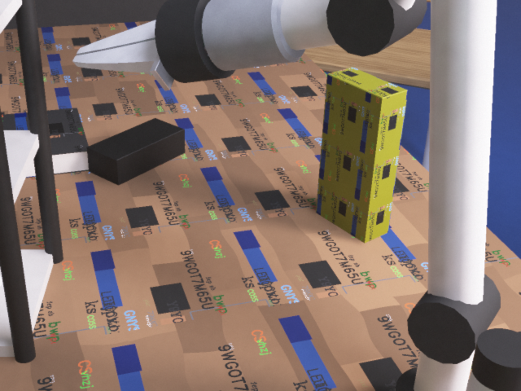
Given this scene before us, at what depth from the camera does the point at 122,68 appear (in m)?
0.674

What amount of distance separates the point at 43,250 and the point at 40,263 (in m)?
0.025

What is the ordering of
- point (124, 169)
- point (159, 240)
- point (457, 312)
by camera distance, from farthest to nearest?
point (124, 169), point (159, 240), point (457, 312)

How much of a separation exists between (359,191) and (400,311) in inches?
6.05

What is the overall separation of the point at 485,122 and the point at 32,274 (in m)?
0.496

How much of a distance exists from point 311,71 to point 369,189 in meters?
0.557

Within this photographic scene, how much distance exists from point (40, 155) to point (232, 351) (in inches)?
10.71

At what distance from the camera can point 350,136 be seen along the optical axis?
85.7cm

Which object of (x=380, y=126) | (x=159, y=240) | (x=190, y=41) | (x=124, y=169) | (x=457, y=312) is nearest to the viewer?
(x=457, y=312)

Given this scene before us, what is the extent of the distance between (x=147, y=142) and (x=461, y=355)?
56.5 centimetres

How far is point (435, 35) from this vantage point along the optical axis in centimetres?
49.8

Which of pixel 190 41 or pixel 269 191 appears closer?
pixel 190 41

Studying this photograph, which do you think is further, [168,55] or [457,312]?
[168,55]

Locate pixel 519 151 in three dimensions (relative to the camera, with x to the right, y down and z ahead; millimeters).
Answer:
(903, -154, 2688)

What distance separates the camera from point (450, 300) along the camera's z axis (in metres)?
0.569

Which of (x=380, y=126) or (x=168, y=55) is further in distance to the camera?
(x=380, y=126)

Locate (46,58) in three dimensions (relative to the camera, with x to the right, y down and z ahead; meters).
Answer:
(-0.383, -0.246, 1.383)

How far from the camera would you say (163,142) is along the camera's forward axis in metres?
1.031

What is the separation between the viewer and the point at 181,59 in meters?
0.622

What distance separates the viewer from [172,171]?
3.374 ft

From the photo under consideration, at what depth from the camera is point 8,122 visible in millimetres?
1074

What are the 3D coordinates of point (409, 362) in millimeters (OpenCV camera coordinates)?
(139, 156, 719)

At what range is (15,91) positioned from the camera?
1.245m
